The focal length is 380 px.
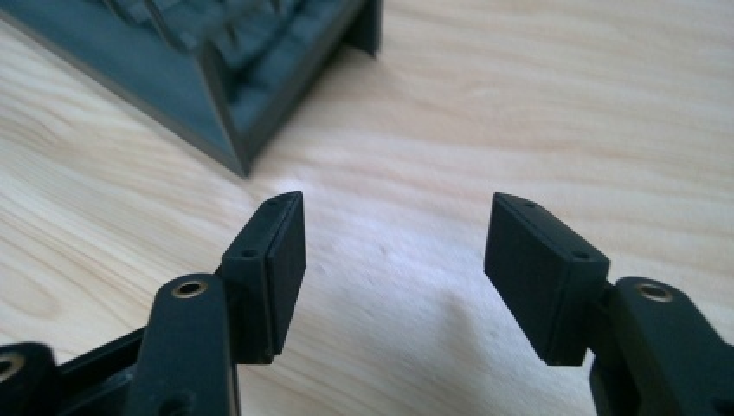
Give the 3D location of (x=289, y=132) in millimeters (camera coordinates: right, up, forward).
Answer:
(-32, 32, 160)

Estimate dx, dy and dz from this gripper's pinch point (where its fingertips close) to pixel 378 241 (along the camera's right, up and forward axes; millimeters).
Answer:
(-5, -5, 20)

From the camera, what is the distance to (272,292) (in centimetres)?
7.1

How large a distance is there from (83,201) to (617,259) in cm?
19.5

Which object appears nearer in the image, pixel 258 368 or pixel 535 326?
pixel 535 326

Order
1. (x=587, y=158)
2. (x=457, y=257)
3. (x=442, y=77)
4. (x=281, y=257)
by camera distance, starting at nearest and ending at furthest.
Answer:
(x=281, y=257)
(x=457, y=257)
(x=587, y=158)
(x=442, y=77)

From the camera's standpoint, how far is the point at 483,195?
0.465 feet

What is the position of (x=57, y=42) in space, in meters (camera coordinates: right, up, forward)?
(-0.143, 0.076, 0.173)

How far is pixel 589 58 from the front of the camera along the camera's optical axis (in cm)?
18.3

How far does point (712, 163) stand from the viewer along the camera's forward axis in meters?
0.147

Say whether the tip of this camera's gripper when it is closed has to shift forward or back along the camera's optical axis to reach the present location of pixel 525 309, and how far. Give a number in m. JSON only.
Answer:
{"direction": "back", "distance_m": 0.030}

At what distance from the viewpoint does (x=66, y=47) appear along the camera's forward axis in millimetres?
171

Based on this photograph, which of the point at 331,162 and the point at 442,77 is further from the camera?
the point at 442,77

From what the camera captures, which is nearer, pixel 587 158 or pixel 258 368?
pixel 258 368

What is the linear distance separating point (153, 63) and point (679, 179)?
0.216 metres

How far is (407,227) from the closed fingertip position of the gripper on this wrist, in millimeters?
23

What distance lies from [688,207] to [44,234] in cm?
23.6

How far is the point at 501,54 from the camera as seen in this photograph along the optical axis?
18.5 centimetres

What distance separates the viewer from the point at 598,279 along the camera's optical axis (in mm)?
69

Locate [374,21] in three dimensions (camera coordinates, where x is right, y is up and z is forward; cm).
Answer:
(0.4, 8.3, 16.7)

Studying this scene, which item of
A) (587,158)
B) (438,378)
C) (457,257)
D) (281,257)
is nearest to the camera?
(281,257)

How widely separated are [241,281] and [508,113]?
13.8 cm

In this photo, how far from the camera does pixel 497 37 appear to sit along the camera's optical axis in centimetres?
19.3

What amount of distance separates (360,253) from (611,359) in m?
0.079

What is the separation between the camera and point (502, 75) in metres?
0.177

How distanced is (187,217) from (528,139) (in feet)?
0.453

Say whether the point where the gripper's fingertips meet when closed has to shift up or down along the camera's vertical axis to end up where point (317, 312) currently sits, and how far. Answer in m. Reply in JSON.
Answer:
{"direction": "down", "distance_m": 0.027}
